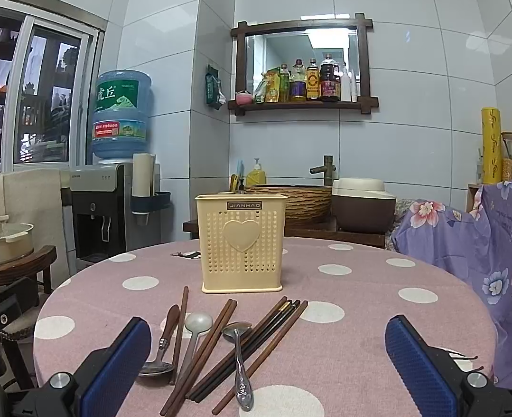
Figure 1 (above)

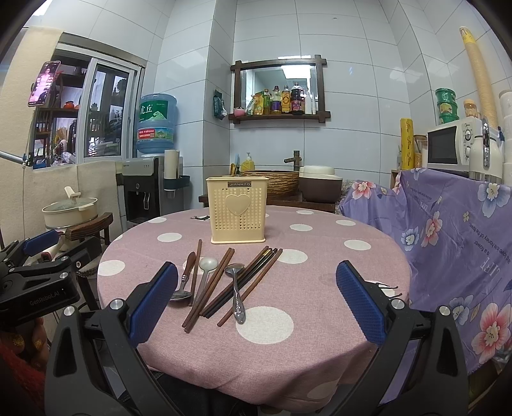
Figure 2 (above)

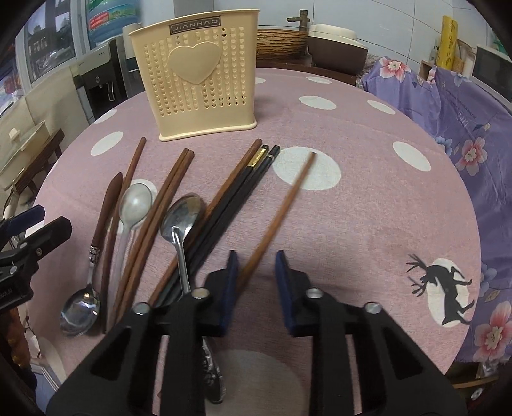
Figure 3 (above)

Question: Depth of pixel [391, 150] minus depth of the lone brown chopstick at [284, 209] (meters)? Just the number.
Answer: 0.061

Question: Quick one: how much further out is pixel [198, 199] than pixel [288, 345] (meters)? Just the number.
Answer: 0.060

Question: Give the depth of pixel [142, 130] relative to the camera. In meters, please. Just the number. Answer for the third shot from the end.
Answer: 1.172

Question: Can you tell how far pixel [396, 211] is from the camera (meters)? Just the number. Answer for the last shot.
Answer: 0.154

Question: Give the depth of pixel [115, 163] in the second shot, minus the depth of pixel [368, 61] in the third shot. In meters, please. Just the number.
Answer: 0.448

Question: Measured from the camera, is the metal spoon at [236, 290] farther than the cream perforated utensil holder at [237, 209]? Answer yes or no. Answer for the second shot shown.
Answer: no

